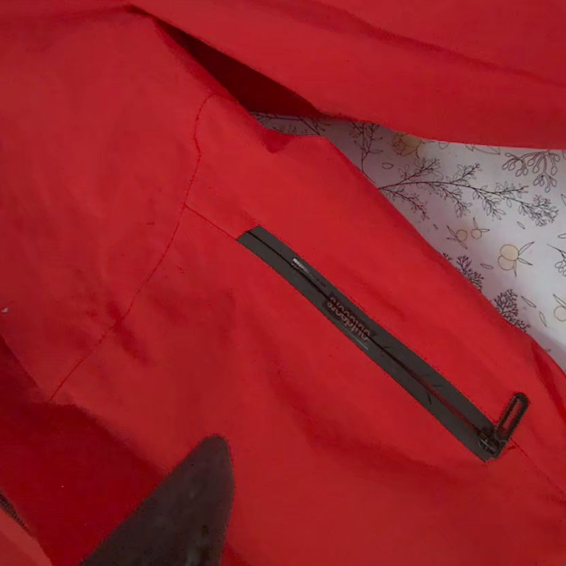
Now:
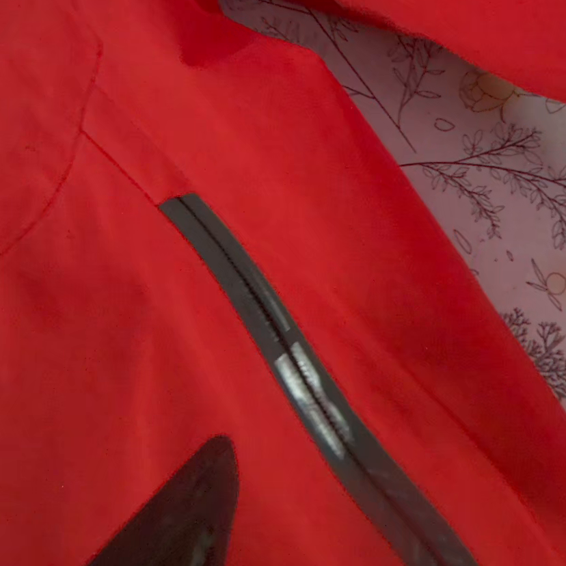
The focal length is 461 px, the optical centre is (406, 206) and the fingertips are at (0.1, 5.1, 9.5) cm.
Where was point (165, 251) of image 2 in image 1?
[243, 265]
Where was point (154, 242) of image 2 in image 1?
[235, 261]
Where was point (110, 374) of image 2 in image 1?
[219, 343]
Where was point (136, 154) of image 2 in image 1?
[221, 212]
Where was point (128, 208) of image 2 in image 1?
[216, 245]
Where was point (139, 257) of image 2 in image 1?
[226, 272]
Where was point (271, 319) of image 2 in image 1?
[318, 287]
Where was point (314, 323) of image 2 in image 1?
[343, 281]
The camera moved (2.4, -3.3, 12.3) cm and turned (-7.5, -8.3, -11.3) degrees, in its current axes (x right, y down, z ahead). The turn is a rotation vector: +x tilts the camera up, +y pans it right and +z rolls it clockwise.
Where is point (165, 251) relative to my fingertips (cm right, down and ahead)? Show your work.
In image 1: (243, 265)
Lens distortion: small
With the camera's turn undone = (243, 265) rotated by (7.5, 8.3, 11.3) degrees = (313, 178)
Disparity in x = 313 - 165 = 148 px
Pixels from centre = 313 - 406 = -93 px
Depth = (focal length * move right - pixels from centre * move ahead) / disparity = (461 * 2.4 - (-93) * 12.3) / 148 = (1106.4 - (-1143.9)) / 148 = 2250.3 / 148 = 15.2 cm
Right of the camera = (x - centre x) * depth / focal length = (165 - 406) * 15.2 / 461 = -7.9 cm
Down from the camera = (y - centre y) * depth / focal length = (251 - 206) * 15.2 / 461 = 1.5 cm
From the fingertips = (right, down, depth) - fingertips = (-7.9, 1.5, 15.2) - (0.1, 5.1, 9.5) = (-8.0, -3.6, 5.7) cm
Between the fingers? no
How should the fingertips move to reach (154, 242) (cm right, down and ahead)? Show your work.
In image 1: (235, 261)
Lens distortion: small
With the camera's turn undone = (235, 261) rotated by (7.5, 8.3, 11.3) degrees = (306, 173)
Disparity in x = 306 - 154 = 152 px
Pixels from centre = 306 - 406 = -100 px
Depth = (focal length * move right - pixels from centre * move ahead) / disparity = (461 * 2.4 - (-100) * 12.3) / 152 = (1106.4 - (-1230)) / 152 = 2336.4 / 152 = 15.4 cm
Right of the camera = (x - centre x) * depth / focal length = (154 - 406) * 15.4 / 461 = -8.4 cm
Down from the camera = (y - centre y) * depth / focal length = (242 - 206) * 15.4 / 461 = 1.2 cm
From the fingertips = (right, down, depth) - fingertips = (-8.4, 1.2, 15.4) - (0.1, 5.1, 9.5) = (-8.5, -3.9, 5.9) cm
Between the fingers? no
